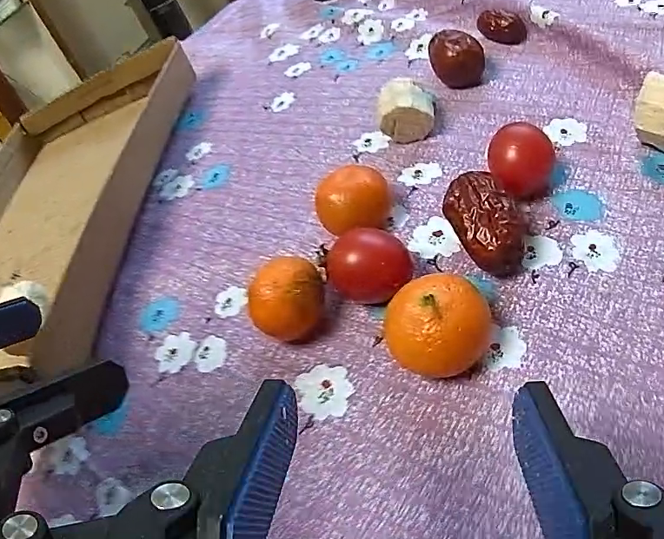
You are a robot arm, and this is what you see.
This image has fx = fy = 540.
Query: Can the camera see the wrinkled red date right now?
Result: Yes.
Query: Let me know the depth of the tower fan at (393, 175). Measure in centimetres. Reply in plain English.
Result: I can't spot any tower fan.
